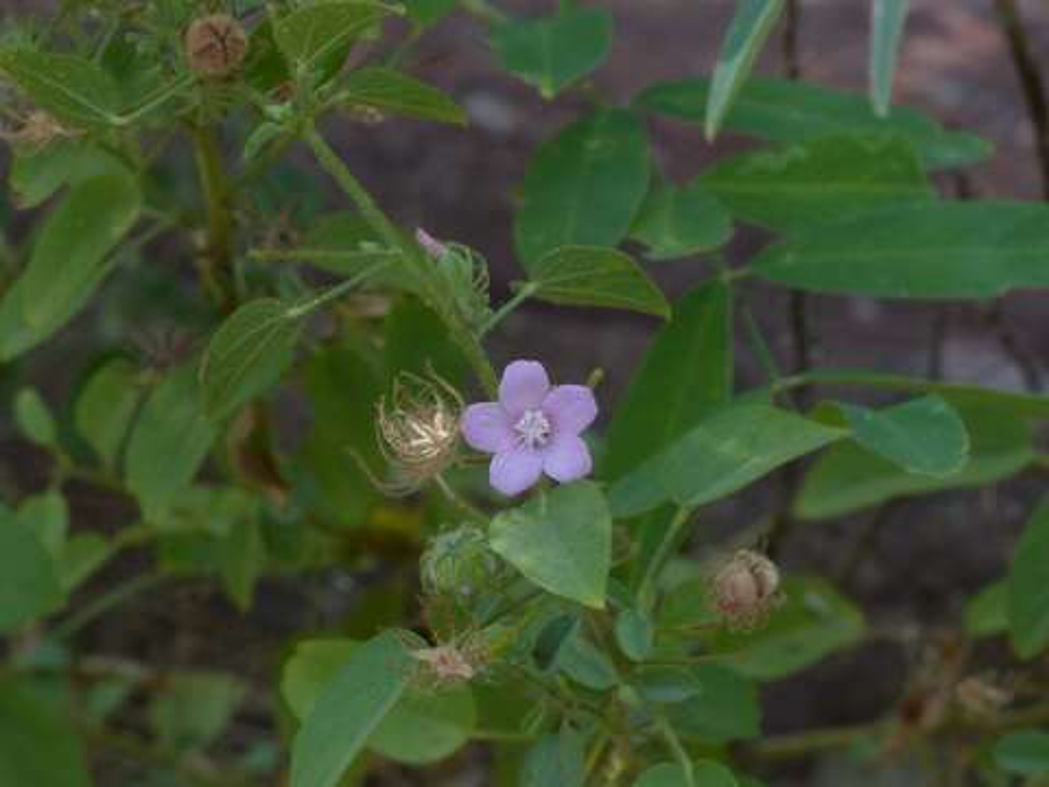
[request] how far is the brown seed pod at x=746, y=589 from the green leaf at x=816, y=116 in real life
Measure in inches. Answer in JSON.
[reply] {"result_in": 4.7}
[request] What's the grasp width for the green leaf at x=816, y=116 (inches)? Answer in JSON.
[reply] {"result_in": 0.3}
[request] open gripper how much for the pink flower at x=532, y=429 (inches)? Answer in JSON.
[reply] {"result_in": 0.6}
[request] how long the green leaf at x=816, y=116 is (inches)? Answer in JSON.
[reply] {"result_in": 2.1}
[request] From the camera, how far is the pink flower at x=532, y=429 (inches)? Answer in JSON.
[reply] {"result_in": 14.1}
